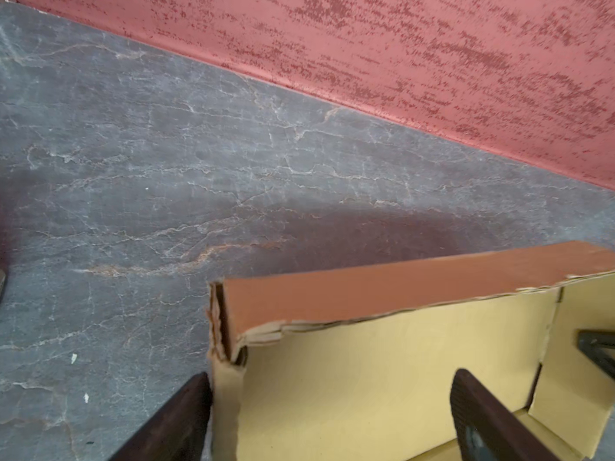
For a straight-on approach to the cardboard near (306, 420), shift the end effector 0.012 m to the left and 0.078 m down.
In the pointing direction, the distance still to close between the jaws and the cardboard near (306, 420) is 0.038 m.
